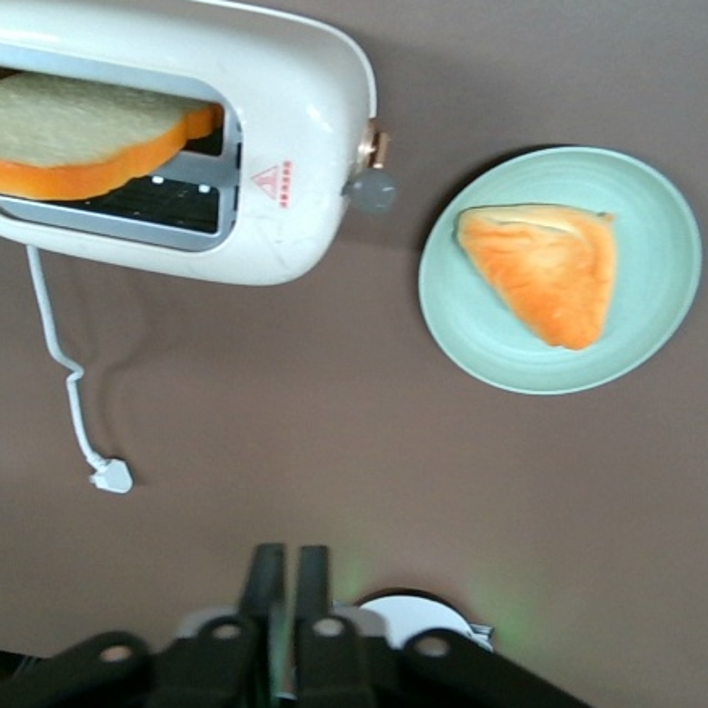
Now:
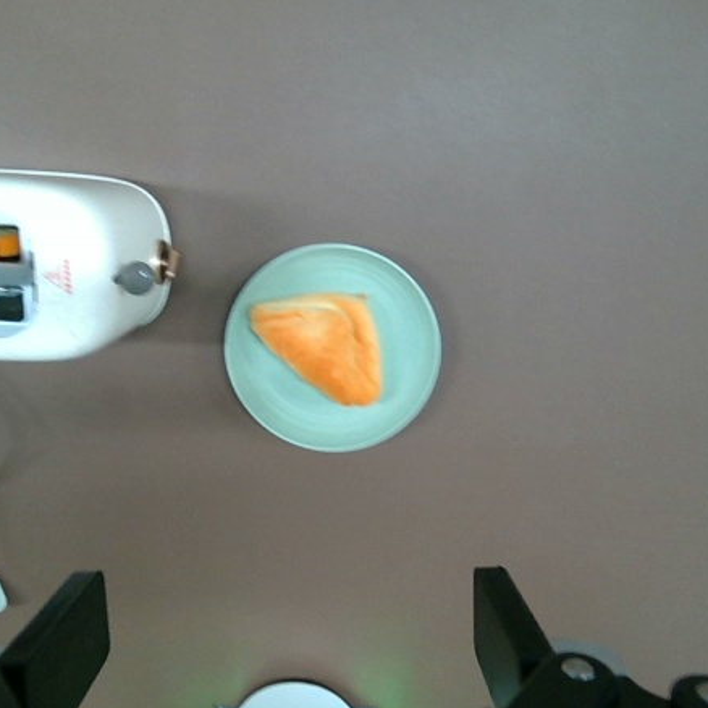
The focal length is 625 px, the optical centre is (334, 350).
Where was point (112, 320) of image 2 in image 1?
[327, 242]
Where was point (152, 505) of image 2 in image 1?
[297, 413]
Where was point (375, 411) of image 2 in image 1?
[582, 353]
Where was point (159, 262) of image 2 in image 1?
[368, 150]
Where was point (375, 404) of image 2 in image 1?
[588, 348]
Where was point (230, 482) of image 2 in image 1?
[389, 403]
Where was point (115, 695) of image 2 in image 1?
[232, 576]
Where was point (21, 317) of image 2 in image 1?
[215, 229]
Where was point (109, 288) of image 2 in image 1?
[333, 202]
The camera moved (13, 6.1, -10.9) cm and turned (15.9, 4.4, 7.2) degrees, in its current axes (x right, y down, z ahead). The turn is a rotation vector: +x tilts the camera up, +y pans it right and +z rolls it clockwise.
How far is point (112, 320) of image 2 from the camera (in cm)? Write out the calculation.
In image 1: (327, 242)
Lens distortion: small
With the camera's turn undone = (327, 242) rotated by (-15.9, -4.4, -7.2) degrees = (276, 421)
Disparity in x = 276 - 112 = 164 px
Pixels from centre = 276 - 334 = -58 px
Depth = (focal length · move right - pixels from centre · move ahead) / disparity = (625 · 13 - (-58) · (-10.9)) / 164 = (8125 - 632.2) / 164 = 7492.8 / 164 = 45.7 cm
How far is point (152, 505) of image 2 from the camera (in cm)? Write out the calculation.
In image 1: (297, 413)
Lens distortion: small
With the camera's turn undone = (297, 413) rotated by (-15.9, -4.4, -7.2) degrees = (264, 607)
Disparity in x = 264 - 152 = 112 px
Pixels from centre = 264 - 334 = -70 px
Depth = (focal length · move right - pixels from centre · move ahead) / disparity = (625 · 13 - (-70) · (-10.9)) / 112 = (8125 - 763) / 112 = 7362 / 112 = 65.7 cm
